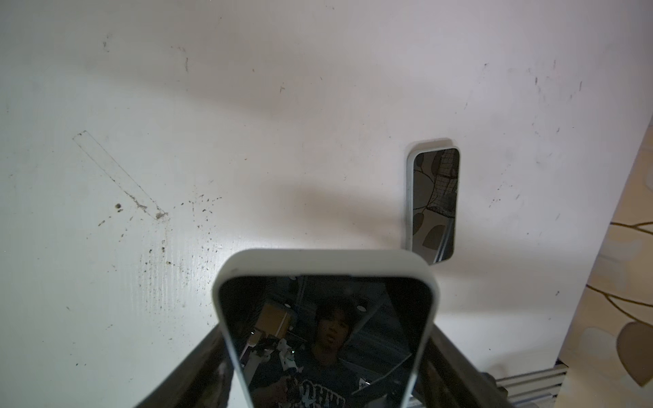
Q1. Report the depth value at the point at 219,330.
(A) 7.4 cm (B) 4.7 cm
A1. A

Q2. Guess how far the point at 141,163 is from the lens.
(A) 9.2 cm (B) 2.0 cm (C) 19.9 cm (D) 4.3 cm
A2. C

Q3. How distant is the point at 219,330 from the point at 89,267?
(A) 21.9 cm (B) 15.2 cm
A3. A

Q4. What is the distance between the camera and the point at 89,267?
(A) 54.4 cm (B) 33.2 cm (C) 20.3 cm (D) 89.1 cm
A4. C

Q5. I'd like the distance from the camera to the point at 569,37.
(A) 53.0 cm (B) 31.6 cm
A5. B

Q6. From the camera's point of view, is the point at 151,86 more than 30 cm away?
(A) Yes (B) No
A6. B

